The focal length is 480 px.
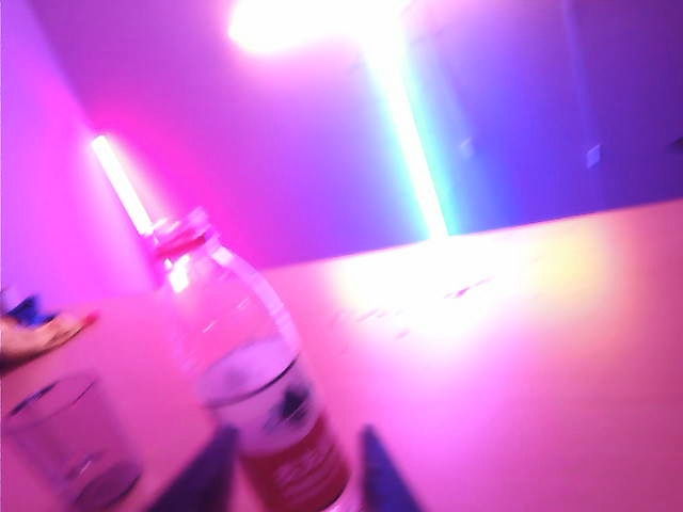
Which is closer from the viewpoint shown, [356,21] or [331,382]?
[331,382]

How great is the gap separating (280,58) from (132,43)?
0.726 m

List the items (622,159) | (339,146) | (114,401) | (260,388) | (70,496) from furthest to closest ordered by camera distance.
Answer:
(339,146), (622,159), (114,401), (70,496), (260,388)

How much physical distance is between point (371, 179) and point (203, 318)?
1.766 metres

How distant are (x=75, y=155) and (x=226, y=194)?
766mm

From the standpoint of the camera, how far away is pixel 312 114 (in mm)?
1958

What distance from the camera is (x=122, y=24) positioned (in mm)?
2115

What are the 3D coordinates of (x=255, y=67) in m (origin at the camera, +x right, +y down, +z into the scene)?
(-0.372, -0.755, 1.967)

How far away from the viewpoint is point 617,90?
4.969ft

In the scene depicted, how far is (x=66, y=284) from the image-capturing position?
2256 mm

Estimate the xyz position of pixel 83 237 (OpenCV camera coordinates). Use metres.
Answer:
(-1.271, -0.083, 2.350)

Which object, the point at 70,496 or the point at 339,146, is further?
the point at 339,146

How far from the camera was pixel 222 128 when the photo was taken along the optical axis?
2.153 metres

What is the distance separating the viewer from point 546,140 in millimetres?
1659

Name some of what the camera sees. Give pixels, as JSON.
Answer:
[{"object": "tall clear plastic bottle", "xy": [252, 384]}]

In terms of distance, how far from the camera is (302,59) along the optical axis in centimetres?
187.8

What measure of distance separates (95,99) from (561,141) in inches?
83.05

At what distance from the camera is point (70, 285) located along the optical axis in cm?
227.1
